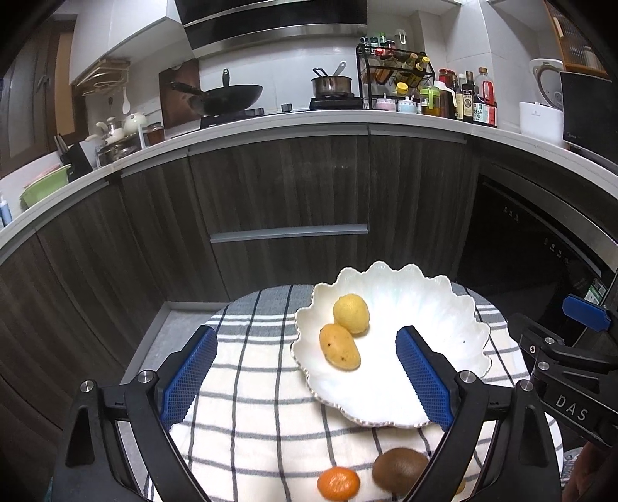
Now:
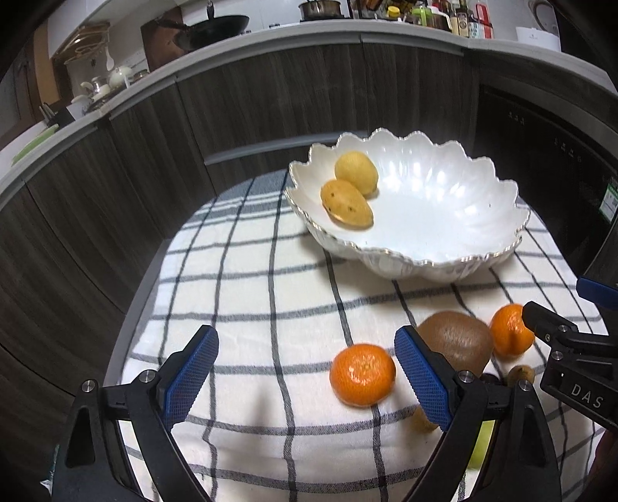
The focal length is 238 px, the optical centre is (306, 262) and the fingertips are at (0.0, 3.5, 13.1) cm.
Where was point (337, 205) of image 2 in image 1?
[331, 354]
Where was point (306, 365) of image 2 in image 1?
[301, 473]
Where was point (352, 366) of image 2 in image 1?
[332, 481]
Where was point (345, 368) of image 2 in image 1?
[326, 483]
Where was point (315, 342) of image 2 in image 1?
[308, 458]
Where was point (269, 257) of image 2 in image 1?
[274, 388]
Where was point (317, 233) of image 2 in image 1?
[312, 383]
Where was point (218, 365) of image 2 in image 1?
[237, 467]
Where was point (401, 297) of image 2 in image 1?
[373, 431]
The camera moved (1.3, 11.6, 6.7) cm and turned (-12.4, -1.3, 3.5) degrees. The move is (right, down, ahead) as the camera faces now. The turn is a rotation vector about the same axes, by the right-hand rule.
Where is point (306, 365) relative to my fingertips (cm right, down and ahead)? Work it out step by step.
Match in image 1: (301, 473)
Lens distortion: too large to triangulate
Depth by eye: about 17.7 cm
Right of the camera: about 0.0 cm
Down from the camera: about 8.2 cm
Offset = (right, down, depth) - fingertips = (0.0, 8.2, 17.7) - (0.0, 3.5, 13.1) = (0.0, 4.7, 4.6) cm
Between the fingers? no
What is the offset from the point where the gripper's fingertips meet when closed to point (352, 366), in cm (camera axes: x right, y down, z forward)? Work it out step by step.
Match in image 1: (332, 481)
Lens distortion: too large to triangulate
Depth by eye: about 14.0 cm
Right of the camera: about 3.0 cm
Down from the camera: about 6.6 cm
Offset = (right, down, depth) - fingertips = (3.0, 6.6, 14.0) - (0.0, 3.5, 13.1) = (3.0, 3.1, 0.9) cm
Between the fingers? no
